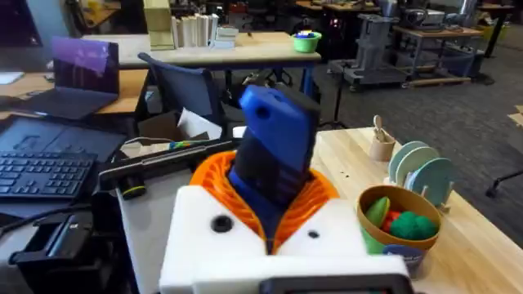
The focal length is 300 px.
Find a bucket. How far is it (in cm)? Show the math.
Position in the image: (306, 45)
Edge pixels: (293, 44), (317, 41)
Size in the image = sqrt((317 - 293)**2 + (44 - 41)**2) = 24 px
Actual size ~ 16.8 cm
Distance from the camera = focal length * actual size / size in the image = 300 * 16.8 / 24 = 210.0 cm
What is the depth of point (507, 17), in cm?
507.0
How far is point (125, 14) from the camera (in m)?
4.002
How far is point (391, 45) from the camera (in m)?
4.336
